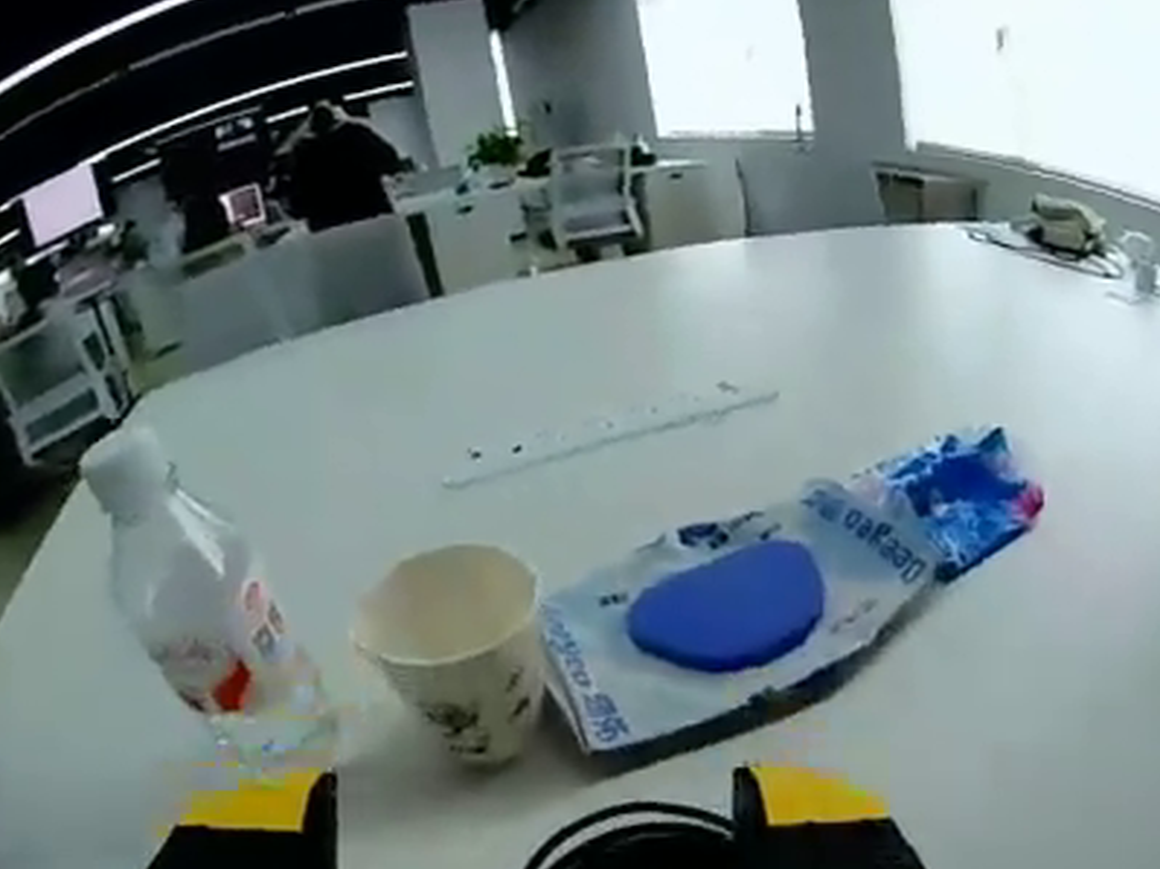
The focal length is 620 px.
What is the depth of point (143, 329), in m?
3.98
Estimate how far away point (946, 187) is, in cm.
170.8
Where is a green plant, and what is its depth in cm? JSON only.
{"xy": [495, 149], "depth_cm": 319.1}
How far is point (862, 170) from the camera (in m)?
1.30
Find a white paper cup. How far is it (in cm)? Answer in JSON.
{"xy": [449, 620], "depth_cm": 25.4}
